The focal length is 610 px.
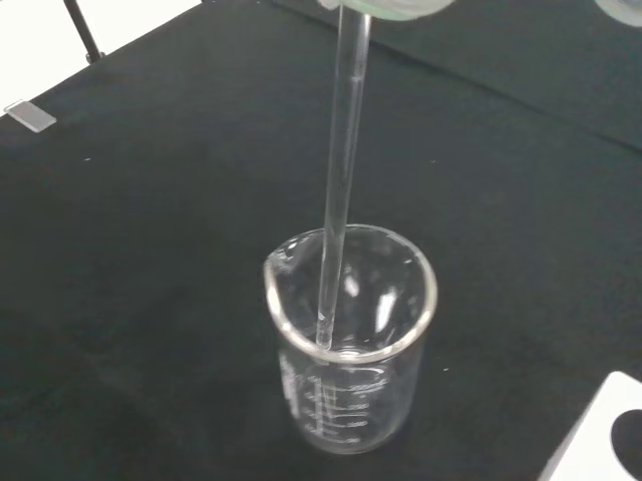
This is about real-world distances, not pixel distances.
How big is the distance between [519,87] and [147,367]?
35.7 cm

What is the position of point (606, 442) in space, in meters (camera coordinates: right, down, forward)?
(0.100, 0.072, 0.220)

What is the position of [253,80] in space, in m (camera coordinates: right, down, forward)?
(-0.059, -0.135, 0.513)

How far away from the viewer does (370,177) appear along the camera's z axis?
43.3 cm

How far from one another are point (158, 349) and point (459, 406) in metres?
0.167

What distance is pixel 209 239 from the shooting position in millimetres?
398

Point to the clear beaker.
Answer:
(350, 352)

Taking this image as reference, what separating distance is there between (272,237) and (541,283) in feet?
0.553

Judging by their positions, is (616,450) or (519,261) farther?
(519,261)

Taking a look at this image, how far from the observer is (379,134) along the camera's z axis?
46.4 centimetres

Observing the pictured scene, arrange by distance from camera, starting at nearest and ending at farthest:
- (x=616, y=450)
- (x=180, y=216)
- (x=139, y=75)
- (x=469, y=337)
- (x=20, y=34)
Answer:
(x=616, y=450), (x=469, y=337), (x=180, y=216), (x=139, y=75), (x=20, y=34)

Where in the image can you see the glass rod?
(342,189)

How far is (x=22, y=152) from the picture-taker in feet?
1.507

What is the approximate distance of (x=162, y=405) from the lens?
0.322 metres

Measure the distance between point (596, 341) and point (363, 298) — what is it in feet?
0.470

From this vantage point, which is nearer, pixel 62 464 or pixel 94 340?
pixel 62 464

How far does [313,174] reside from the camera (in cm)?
43.7

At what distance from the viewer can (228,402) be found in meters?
0.323

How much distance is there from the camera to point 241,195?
0.424 m
